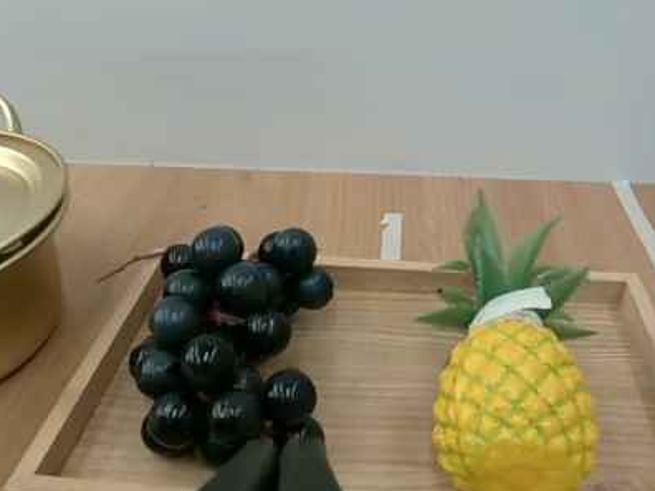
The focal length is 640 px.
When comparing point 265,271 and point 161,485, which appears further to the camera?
point 265,271

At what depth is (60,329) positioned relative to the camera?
0.34 metres

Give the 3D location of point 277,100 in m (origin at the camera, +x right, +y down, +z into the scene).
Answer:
(-0.035, -0.102, 0.464)

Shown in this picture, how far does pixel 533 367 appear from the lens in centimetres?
21.1

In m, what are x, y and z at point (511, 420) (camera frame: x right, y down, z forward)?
(0.059, 0.056, 0.200)

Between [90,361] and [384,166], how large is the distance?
0.27 m

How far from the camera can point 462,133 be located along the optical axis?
0.46m

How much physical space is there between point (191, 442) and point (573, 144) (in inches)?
13.60

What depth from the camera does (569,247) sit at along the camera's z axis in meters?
0.39

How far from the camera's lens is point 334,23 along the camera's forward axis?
43.1 centimetres

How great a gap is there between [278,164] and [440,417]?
0.999 ft

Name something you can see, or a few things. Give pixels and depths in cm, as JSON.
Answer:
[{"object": "small yellow pineapple", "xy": [516, 404], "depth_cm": 20.2}]

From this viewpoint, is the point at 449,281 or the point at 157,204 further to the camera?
the point at 157,204

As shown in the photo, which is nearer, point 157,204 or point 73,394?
point 73,394

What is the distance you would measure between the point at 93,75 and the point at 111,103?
0.073ft

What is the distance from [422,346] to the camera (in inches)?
12.09

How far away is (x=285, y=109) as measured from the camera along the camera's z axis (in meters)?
0.47

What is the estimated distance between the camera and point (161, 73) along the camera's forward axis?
18.30 inches
